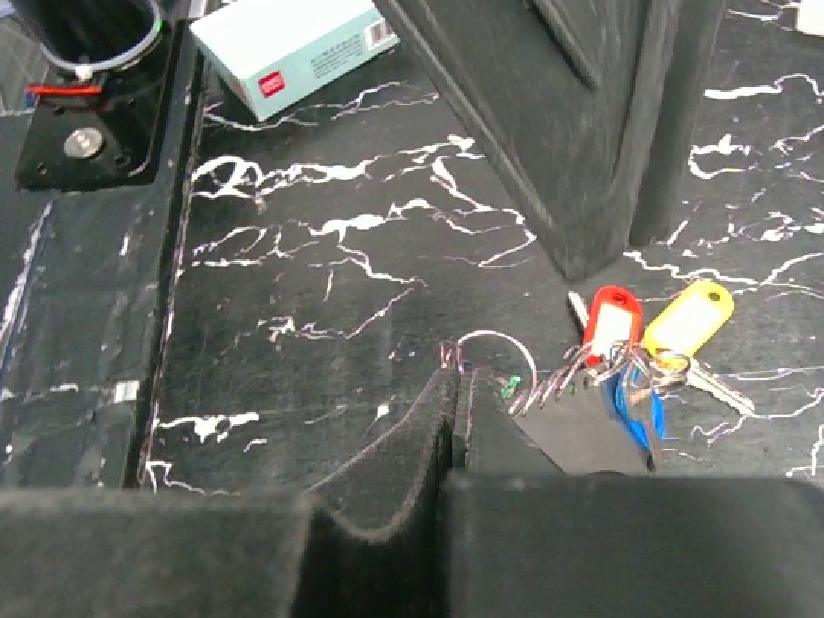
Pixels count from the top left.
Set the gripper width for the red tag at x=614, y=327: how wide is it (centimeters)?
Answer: 2.2
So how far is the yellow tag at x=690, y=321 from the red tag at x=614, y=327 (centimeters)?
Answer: 3.4
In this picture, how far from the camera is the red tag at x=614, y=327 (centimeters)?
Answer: 28.6
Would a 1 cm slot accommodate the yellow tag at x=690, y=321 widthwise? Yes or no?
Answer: No
